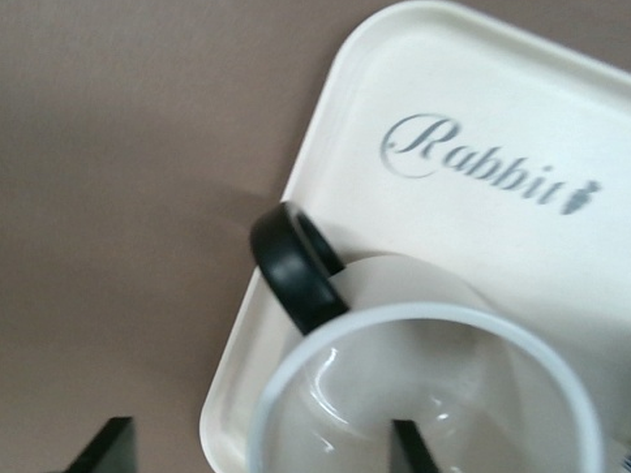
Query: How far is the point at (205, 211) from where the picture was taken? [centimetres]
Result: Approximately 21.5 cm
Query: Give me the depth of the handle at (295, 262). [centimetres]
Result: Approximately 14.4 cm
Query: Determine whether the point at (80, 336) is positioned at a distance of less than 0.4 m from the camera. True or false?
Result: True
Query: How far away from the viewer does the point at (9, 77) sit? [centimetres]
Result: Approximately 20.9 cm
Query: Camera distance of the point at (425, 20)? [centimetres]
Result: Approximately 19.5 cm
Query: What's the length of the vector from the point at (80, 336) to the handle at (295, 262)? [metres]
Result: Approximately 0.137 m
